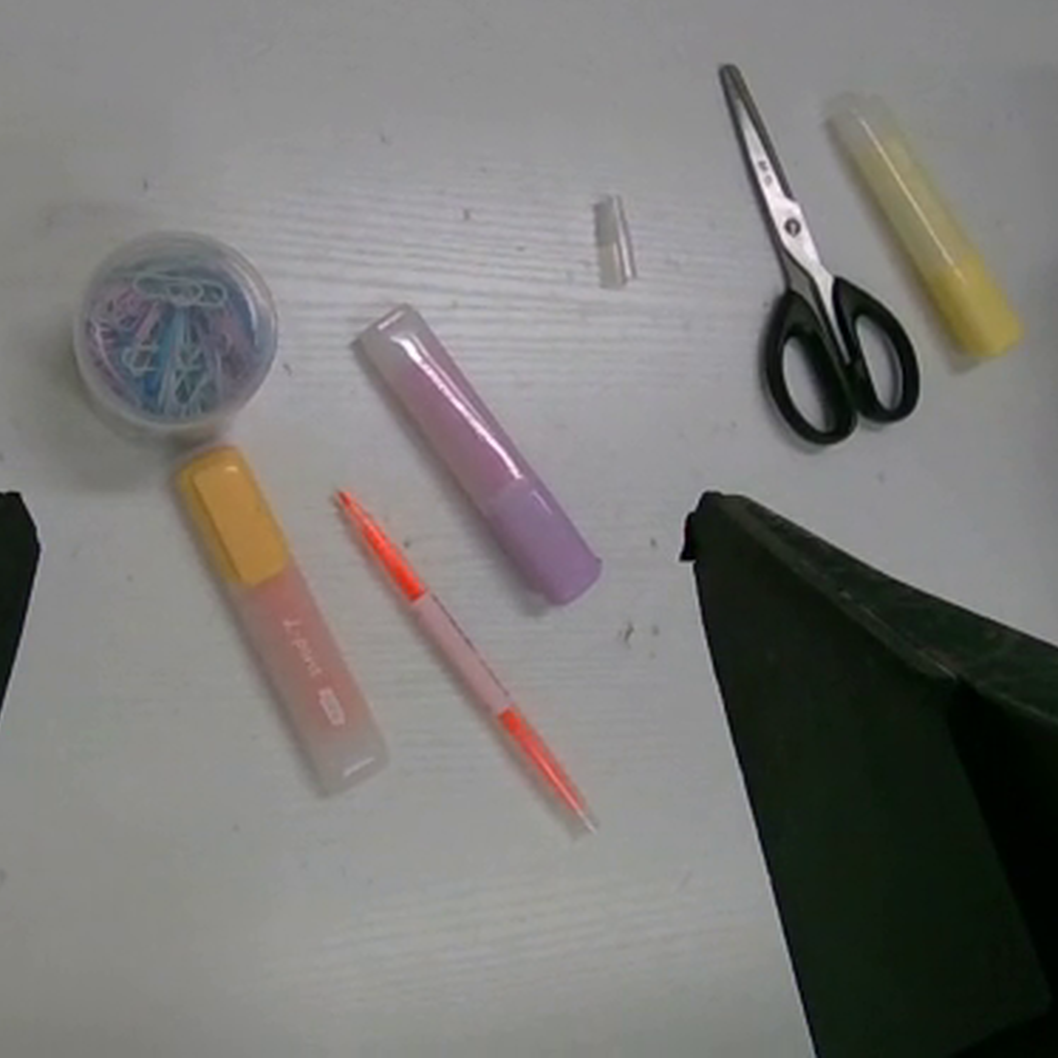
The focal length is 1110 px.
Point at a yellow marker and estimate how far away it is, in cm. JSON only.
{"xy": [971, 301], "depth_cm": 44.1}
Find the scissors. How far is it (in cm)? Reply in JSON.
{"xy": [827, 309], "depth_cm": 43.4}
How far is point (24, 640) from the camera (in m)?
0.35
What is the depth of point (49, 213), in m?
0.37
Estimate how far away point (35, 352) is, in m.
0.36
